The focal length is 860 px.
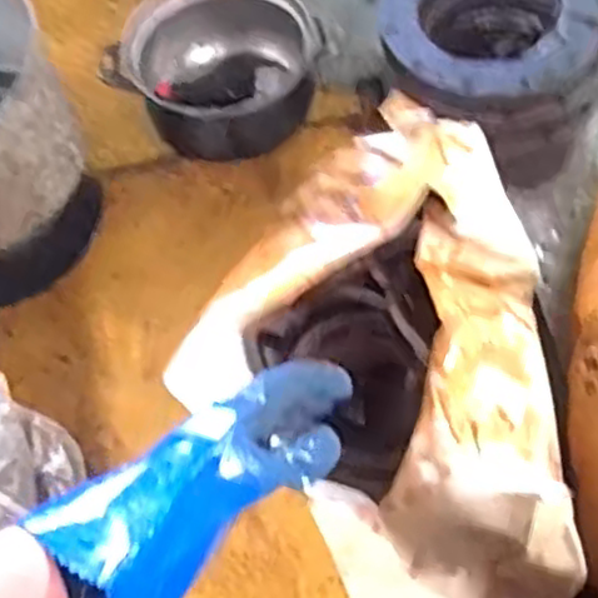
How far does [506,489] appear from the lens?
1.934ft

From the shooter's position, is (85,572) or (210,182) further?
(210,182)

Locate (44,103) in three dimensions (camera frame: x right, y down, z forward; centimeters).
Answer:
(-23.9, -18.5, 83.0)

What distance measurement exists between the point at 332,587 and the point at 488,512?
0.935 feet

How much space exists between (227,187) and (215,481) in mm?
596

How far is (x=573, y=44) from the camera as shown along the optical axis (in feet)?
2.861

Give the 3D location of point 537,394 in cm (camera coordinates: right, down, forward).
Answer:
(19.6, 7.9, 69.9)

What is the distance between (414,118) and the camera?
0.722m

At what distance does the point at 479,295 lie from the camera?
2.406ft

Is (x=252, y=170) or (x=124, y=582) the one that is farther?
(x=252, y=170)

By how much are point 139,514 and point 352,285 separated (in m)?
0.398

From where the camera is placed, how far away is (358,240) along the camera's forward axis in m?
0.684

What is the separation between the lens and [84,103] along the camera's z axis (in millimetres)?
1117

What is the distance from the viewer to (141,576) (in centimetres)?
42.1

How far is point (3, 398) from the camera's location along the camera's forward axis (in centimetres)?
84.4

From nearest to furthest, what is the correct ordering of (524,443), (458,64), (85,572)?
(85,572), (524,443), (458,64)

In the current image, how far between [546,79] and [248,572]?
57.6 cm

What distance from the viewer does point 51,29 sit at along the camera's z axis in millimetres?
1143

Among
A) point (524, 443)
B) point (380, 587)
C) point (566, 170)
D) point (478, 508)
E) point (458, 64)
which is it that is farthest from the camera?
point (566, 170)

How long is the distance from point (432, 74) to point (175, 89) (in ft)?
1.097

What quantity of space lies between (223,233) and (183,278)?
7.0 centimetres

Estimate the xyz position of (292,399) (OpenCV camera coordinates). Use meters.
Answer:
(-0.004, 0.063, 0.543)

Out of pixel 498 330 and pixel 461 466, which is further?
pixel 498 330
